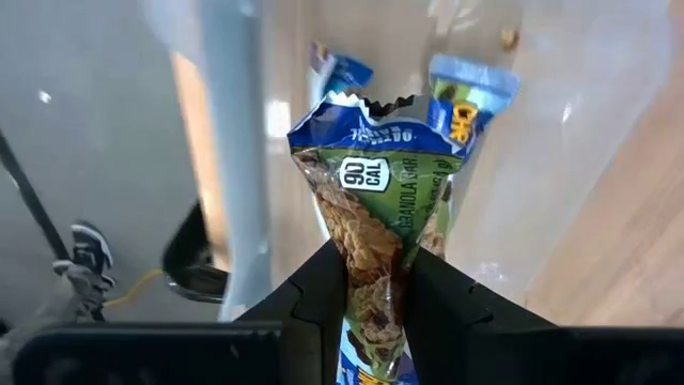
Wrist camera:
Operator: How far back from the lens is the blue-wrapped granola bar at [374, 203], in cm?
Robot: Approximately 8cm
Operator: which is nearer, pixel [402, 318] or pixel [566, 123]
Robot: Pixel [402, 318]
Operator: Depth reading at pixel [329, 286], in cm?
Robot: Approximately 7cm
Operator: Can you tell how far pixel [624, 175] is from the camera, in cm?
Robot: Approximately 21cm
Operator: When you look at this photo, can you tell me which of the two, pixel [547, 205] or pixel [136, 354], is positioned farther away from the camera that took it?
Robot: Pixel [547, 205]
